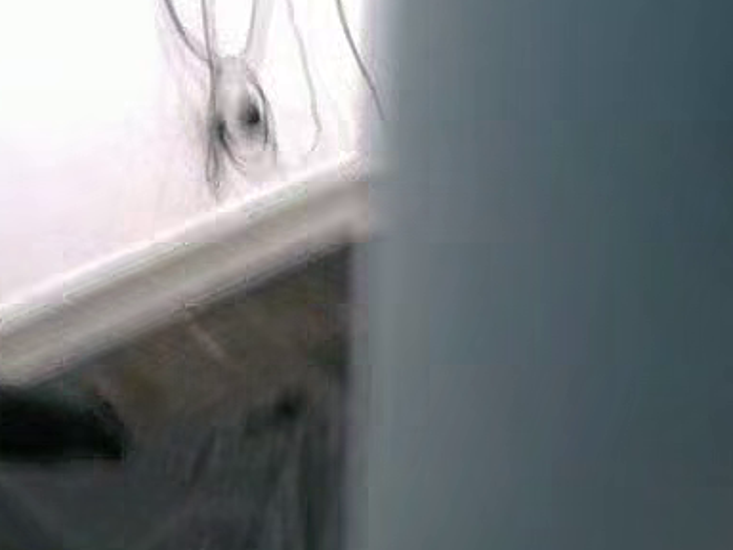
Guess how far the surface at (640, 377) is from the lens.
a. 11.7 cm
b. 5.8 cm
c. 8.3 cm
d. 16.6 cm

b

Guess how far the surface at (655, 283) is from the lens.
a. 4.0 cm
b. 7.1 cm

a

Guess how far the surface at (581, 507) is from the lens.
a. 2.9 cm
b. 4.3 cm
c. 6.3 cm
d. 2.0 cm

c

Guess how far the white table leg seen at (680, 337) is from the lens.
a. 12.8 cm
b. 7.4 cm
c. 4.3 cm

c

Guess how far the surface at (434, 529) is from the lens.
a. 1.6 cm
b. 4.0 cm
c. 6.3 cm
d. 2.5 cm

c

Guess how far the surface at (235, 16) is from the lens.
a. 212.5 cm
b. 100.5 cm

b

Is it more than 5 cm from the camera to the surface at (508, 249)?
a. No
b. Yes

b

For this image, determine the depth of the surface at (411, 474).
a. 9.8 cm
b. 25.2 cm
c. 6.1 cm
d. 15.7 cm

c

